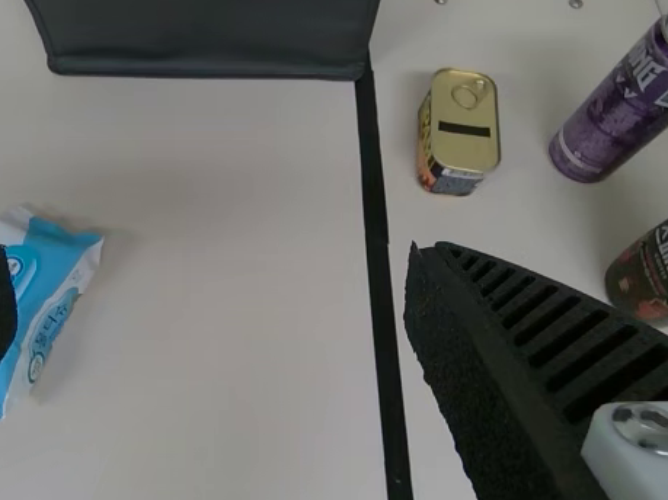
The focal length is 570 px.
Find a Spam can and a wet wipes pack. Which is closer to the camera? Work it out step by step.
Spam can: at (459, 118), depth ≈ 46.9 cm
Wet wipes pack: at (51, 259), depth ≈ 41.1 cm
Depths: 41.1 < 46.9
Closer to the camera: wet wipes pack
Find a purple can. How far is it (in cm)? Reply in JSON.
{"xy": [665, 74], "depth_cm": 37.9}
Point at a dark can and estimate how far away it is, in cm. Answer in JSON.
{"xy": [662, 278], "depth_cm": 39.0}
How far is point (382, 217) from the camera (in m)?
0.48
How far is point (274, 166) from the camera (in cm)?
49.8
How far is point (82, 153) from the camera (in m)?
0.50
